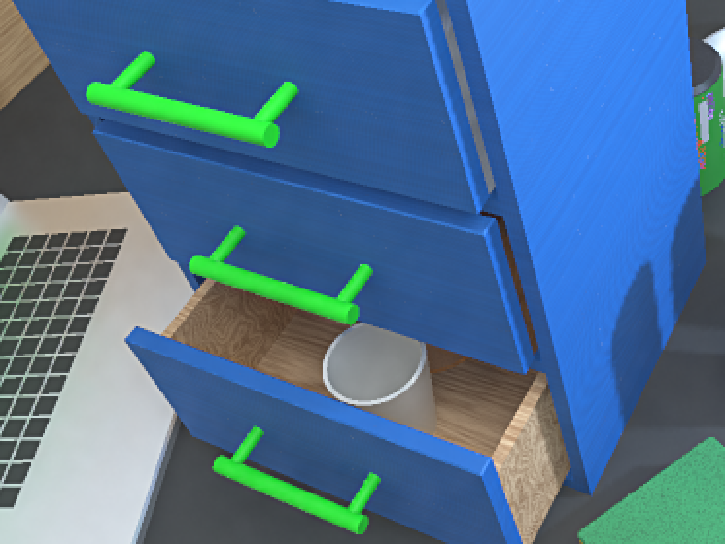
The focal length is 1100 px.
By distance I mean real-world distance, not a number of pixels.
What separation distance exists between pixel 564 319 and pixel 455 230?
0.098 metres

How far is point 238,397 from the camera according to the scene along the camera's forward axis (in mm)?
687

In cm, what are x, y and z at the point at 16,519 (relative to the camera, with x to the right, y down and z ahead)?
(-23.7, 17.1, 79.6)

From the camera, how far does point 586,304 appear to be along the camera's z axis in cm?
60.3

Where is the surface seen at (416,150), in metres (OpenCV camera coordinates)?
(0.024, -0.054, 0.491)

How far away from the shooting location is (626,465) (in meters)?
0.699

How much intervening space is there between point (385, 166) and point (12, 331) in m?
0.510

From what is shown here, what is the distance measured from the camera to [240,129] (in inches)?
19.34

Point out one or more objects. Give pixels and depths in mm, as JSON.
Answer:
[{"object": "cup", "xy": [379, 374], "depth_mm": 748}]

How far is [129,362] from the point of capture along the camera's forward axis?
86.4 cm

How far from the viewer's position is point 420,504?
2.164 feet

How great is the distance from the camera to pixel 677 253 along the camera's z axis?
722 mm

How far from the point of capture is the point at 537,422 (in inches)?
24.90
